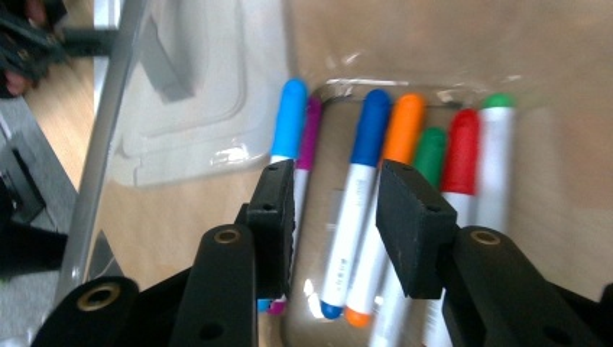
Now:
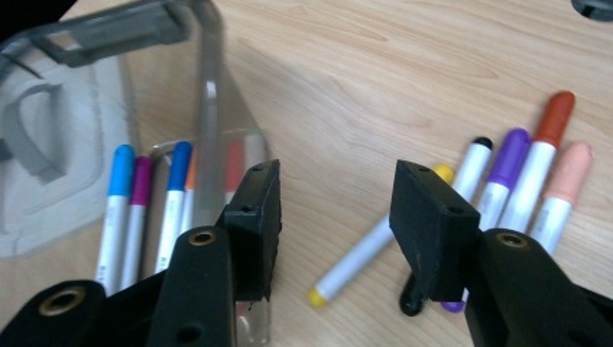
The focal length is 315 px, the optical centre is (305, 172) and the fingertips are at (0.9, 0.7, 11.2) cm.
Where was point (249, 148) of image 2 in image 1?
[492, 127]
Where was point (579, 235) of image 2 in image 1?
out of view
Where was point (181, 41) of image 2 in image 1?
out of view
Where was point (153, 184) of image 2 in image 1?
[319, 138]
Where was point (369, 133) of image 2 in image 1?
out of view
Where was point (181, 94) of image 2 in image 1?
[363, 9]
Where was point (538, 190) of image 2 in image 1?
out of view
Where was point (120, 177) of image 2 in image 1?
[289, 130]
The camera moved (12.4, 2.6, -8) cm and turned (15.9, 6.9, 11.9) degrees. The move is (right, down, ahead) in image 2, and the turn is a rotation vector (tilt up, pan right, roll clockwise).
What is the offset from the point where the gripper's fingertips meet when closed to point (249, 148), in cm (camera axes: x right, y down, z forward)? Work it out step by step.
In image 1: (492, 127)
Lens distortion: small
With the camera's turn undone = (492, 127) rotated by (-15.9, -6.9, -11.9) degrees = (438, 183)
Parallax in x = 438 - 249 = 189 px
Pixels from centre = 438 - 305 = 133 px
Depth = (focal length * move right - pixels from centre * move ahead) / parallax = (315 * 12.4 - 133 * (-8)) / 189 = (3906 - (-1064)) / 189 = 4970 / 189 = 26.3 cm
Right of the camera = (x - centre x) * depth / focal length = (249 - 305) * 26.3 / 315 = -4.7 cm
Down from the camera = (y - centre y) * depth / focal length = (148 - 172) * 26.3 / 315 = -2.0 cm
Offset = (right, down, depth) - fingertips = (-4.7, -2.0, 26.3) - (0.9, 0.7, 11.2) = (-5.6, -2.7, 15.1) cm
Between the fingers? no
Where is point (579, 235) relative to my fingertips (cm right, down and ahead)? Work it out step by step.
In image 1: out of view, so can't triangulate
Estimated depth: about 20.2 cm
Right of the camera = (x - centre x) * depth / focal length = (579 - 305) * 20.2 / 315 = 17.6 cm
Down from the camera = (y - centre y) * depth / focal length = (235 - 172) * 20.2 / 315 = 4.0 cm
Offset = (right, down, depth) - fingertips = (17.6, 4.0, 20.2) - (0.9, 0.7, 11.2) = (16.7, 3.3, 9.0) cm
Between the fingers? no
